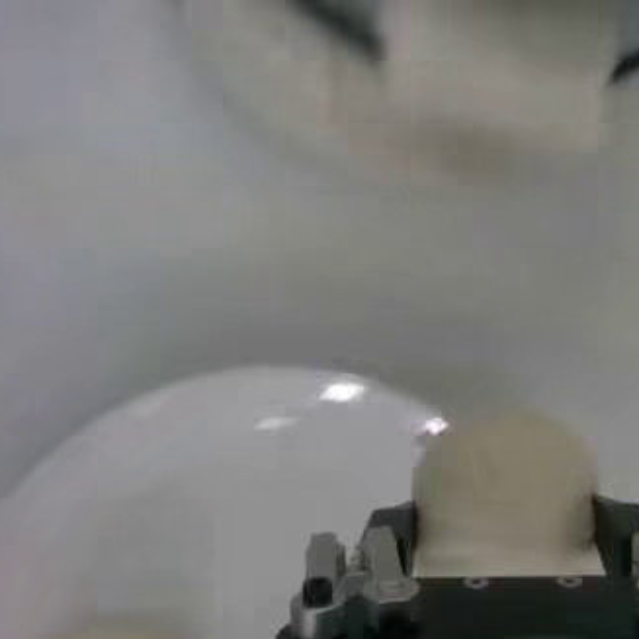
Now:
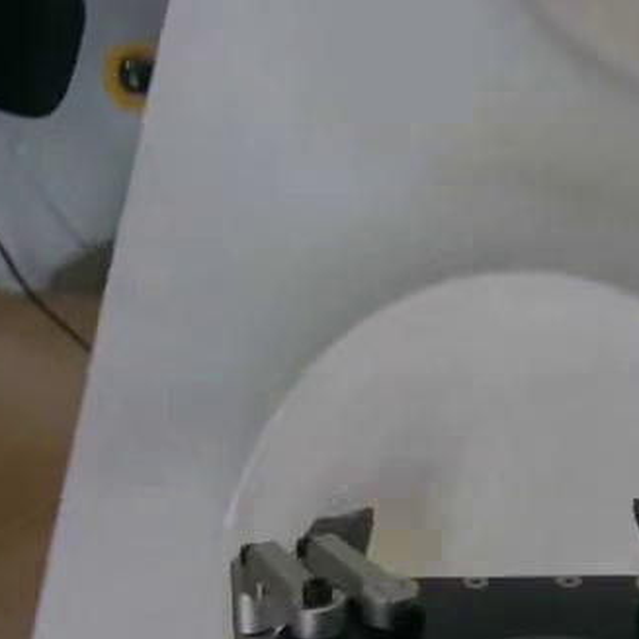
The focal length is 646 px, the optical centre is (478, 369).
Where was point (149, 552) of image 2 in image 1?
out of view
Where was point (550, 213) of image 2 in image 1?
[276, 303]
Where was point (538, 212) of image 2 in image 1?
[264, 303]
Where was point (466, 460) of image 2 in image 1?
[210, 559]
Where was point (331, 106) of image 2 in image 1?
[22, 218]
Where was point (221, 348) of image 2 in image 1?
out of view
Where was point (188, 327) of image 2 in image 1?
out of view
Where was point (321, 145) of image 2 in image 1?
[15, 259]
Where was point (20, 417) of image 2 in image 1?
out of view
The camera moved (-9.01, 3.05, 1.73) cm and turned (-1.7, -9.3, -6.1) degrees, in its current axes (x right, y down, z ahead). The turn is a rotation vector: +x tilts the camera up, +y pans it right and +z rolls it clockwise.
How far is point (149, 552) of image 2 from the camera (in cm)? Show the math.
In image 1: out of view, so can't triangulate
Depth by eye ≈ 32.6 cm
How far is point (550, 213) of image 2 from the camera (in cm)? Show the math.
In image 1: (276, 303)
Lens distortion: small
Without the rotation = (276, 303) rotated by (1.7, 9.3, 6.1) degrees = (395, 271)
Shift in x = 395 - 550 = -155 px
Pixels from centre = 395 - 478 = -83 px
Depth = (focal length * move right - pixels from centre * move ahead) / shift = (646 * (-9.01) - (-83) * 1.73) / (-155) = (-5820.46 - (-143.59)) / (-155) = -5676.87 / (-155) = 36.6 cm
